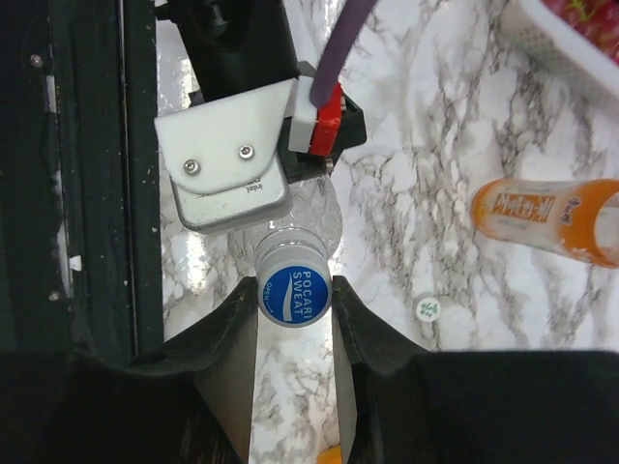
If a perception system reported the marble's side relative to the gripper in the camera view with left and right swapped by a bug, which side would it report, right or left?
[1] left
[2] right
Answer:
1
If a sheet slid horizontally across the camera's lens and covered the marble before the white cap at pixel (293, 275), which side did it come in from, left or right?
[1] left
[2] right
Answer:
2
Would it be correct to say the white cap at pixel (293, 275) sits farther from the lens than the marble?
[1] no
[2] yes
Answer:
1
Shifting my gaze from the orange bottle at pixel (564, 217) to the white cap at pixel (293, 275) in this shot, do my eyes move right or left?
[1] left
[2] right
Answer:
1
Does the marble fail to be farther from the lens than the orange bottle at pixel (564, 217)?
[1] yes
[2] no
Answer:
2
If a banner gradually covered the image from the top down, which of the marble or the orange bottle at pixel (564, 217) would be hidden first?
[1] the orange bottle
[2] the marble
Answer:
2
